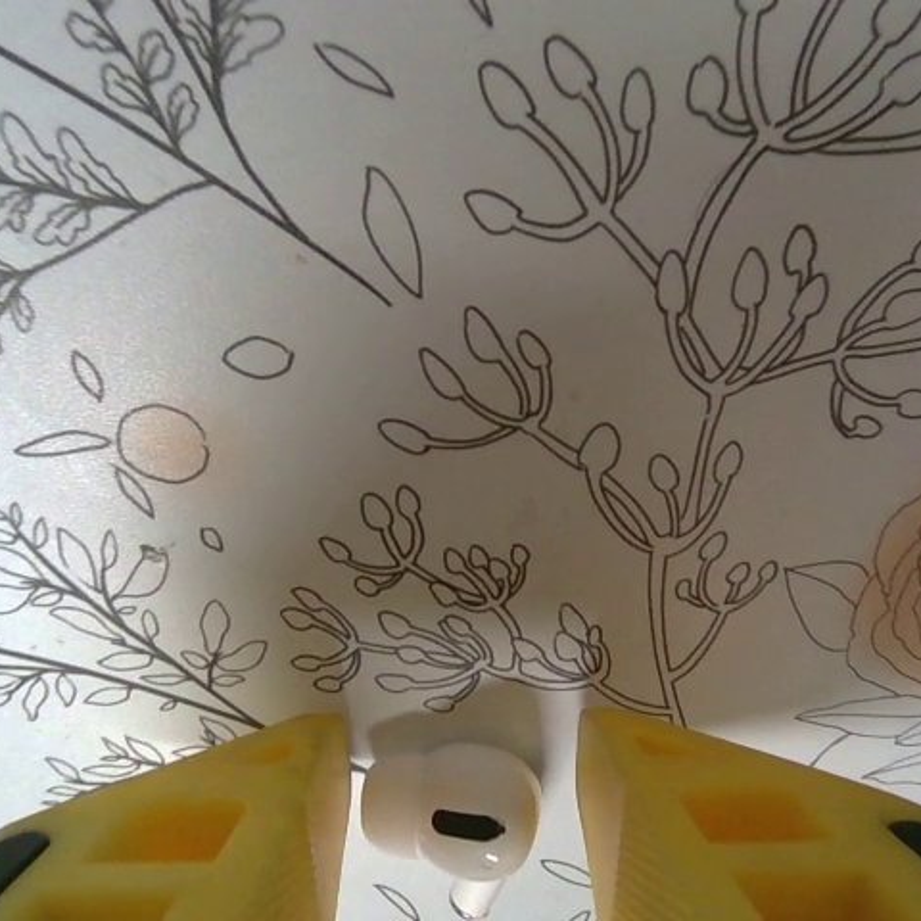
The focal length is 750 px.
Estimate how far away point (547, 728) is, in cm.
9.6
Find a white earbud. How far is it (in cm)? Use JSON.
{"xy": [455, 806], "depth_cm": 8.9}
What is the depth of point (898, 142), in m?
0.063
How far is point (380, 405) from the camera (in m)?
0.073
